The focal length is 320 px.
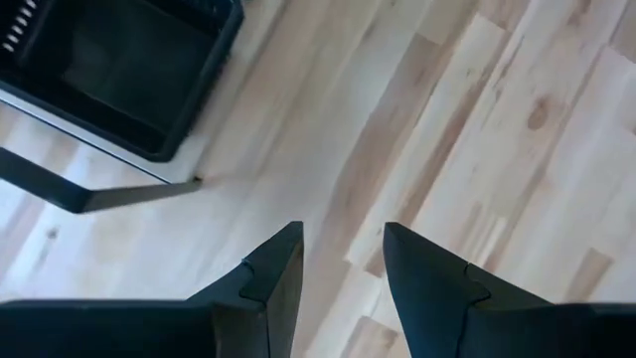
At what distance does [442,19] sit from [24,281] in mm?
467

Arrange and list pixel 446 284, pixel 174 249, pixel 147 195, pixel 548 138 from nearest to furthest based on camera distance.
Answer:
pixel 446 284 → pixel 147 195 → pixel 174 249 → pixel 548 138

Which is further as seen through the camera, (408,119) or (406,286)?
(408,119)

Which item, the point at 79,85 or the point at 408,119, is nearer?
the point at 79,85

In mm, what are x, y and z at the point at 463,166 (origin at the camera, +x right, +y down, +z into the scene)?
(144, -16, 322)

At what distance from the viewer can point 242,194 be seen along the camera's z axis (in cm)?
30.6

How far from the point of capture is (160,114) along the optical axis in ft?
0.850

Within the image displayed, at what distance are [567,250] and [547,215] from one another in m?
0.044

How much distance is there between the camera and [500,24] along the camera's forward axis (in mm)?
321

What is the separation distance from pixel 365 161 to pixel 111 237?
24.9 cm

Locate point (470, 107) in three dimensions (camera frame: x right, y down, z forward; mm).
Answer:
(150, -74, 321)

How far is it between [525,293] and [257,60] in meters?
0.295

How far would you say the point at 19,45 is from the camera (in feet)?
0.755

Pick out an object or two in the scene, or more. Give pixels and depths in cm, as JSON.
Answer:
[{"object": "black basket", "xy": [139, 75], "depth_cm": 25.7}]

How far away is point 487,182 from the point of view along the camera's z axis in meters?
0.324

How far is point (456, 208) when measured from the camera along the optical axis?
1.058 feet

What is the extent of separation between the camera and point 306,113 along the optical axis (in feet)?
1.011

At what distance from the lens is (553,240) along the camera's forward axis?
0.332m
